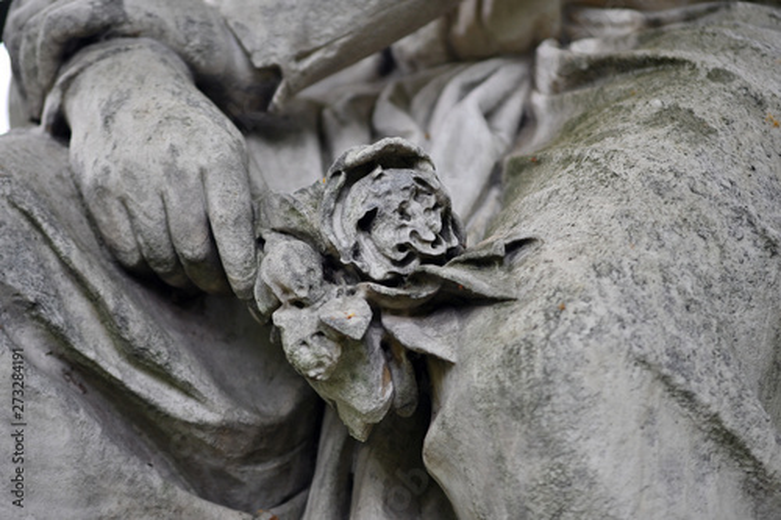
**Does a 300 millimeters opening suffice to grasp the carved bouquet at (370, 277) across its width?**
yes

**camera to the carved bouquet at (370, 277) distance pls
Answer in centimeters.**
89.0 centimeters

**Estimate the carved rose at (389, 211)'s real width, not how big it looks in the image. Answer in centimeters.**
9.1 centimeters

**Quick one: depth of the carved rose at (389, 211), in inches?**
35.1 inches

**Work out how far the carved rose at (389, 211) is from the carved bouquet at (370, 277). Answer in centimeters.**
4.3 centimeters

